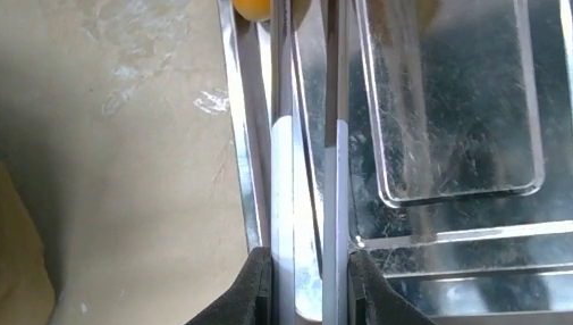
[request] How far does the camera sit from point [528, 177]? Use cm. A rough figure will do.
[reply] 26 cm
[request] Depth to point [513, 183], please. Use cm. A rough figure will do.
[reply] 26 cm
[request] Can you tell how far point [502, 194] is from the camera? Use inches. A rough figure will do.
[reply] 10 in
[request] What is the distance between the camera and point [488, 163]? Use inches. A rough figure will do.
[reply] 10 in
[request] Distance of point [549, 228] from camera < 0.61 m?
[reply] yes
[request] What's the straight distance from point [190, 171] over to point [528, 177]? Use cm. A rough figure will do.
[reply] 21 cm
